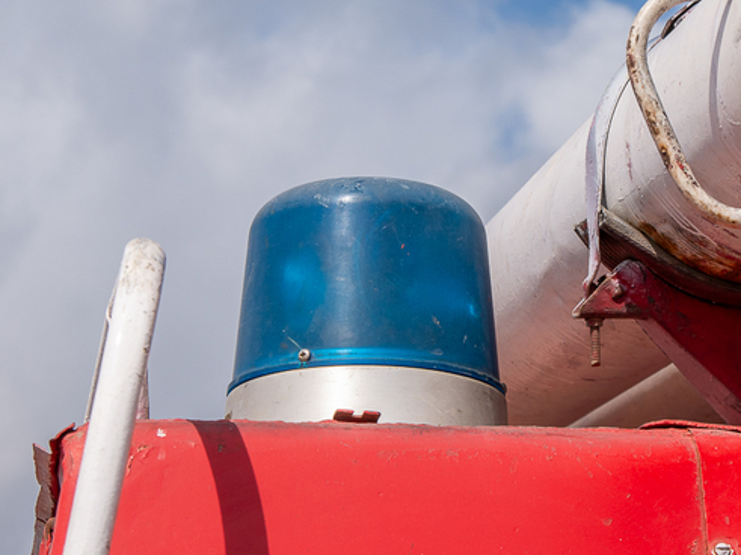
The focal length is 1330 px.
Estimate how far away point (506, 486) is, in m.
0.677
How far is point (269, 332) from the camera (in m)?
0.868
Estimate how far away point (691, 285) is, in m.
0.818
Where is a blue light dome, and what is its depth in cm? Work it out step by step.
Pixel: (367, 281)
Edge pixels: (246, 281), (488, 281)
Apparent size = 488 - 246 = 242 px
Real size ≈ 16.0 cm
Depth = focal length × real size / apparent size = 1330 × 16.0 / 242 = 87.9 cm
